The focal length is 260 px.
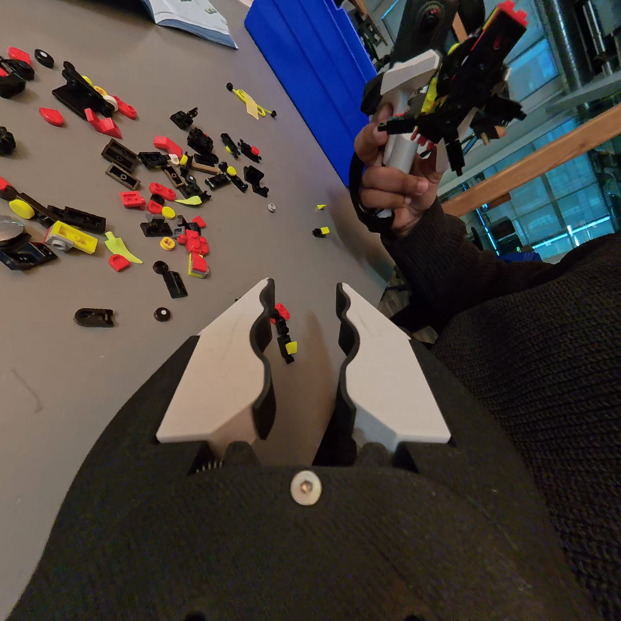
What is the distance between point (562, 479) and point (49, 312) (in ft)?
0.902

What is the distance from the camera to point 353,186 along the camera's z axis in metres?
0.308

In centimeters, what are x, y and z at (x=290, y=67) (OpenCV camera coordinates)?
(-2.9, -35.3, 37.7)

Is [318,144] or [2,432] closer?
[2,432]

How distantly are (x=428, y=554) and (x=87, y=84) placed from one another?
253 millimetres

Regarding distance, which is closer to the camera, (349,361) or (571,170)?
(349,361)

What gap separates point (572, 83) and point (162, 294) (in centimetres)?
676.1

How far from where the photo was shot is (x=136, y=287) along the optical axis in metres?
0.143

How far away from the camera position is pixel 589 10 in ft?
10.691

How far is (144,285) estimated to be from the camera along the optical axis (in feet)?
0.481

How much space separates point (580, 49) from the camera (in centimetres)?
381.9

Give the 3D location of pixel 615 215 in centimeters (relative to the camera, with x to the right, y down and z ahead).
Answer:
(512.8, -160.4, 438.8)

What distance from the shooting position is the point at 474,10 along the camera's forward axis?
1118 mm

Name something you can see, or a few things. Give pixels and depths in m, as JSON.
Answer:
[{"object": "open instruction booklet", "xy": [191, 16], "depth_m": 0.263}, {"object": "dark knitted sleeve", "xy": [537, 336], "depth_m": 0.204}, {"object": "model", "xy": [477, 77], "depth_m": 0.139}, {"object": "grey table", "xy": [302, 188], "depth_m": 0.329}]

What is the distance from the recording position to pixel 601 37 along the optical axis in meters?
3.325

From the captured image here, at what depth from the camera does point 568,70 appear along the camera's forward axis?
13.365 feet

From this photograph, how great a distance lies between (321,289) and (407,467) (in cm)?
22.5

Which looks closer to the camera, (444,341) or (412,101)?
(412,101)
